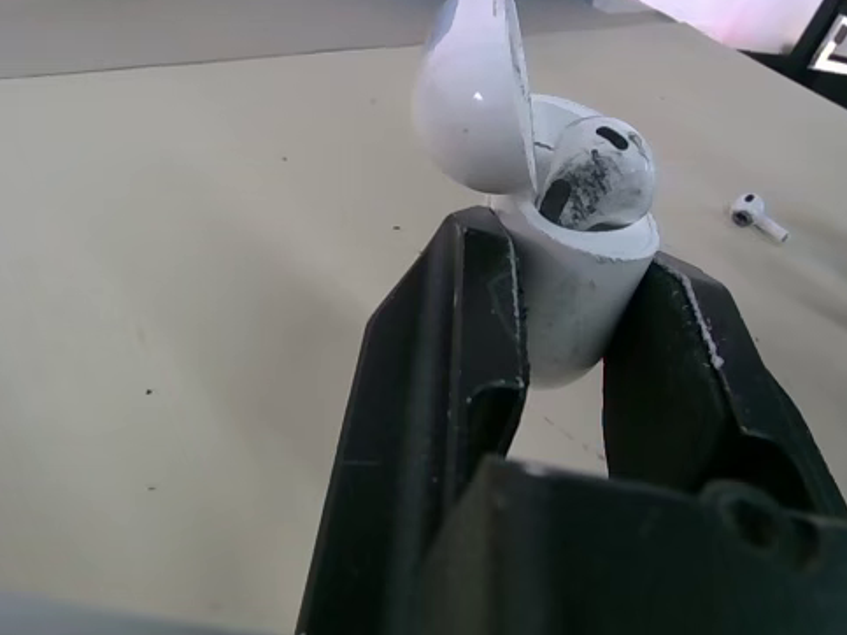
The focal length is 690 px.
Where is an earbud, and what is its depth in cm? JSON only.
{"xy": [600, 181], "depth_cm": 7.6}
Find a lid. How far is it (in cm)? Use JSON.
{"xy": [472, 111], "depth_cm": 7.1}
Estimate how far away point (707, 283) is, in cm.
8.0
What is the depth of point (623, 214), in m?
0.08
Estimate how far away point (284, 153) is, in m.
0.26
